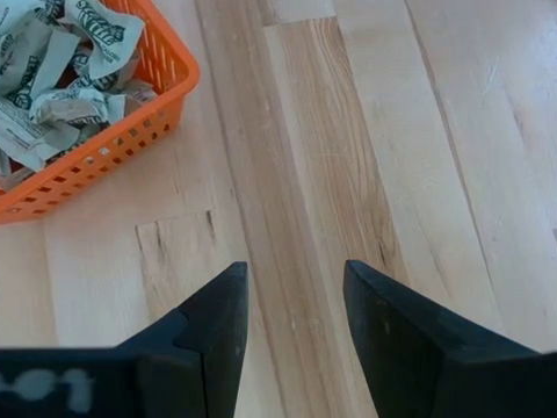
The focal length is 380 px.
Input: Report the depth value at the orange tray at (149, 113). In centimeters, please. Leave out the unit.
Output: 14.0
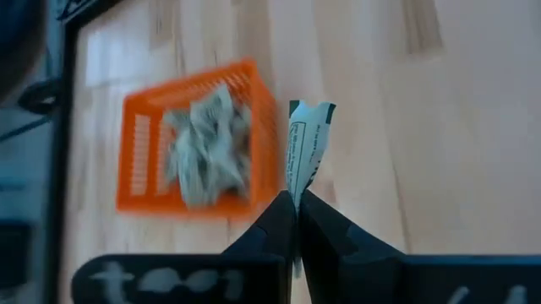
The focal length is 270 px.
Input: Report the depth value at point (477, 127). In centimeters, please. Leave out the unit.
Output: 17.0
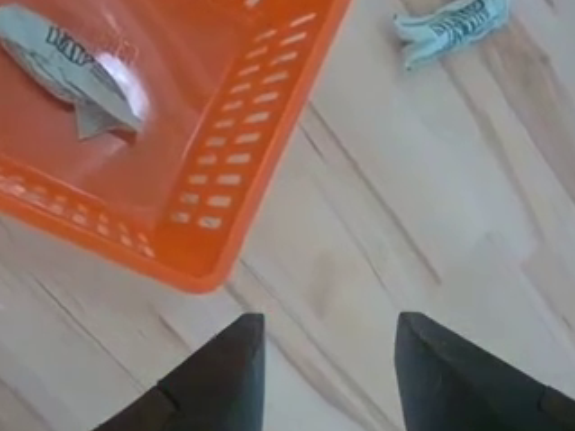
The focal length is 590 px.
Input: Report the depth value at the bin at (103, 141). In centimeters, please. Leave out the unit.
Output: 20.1
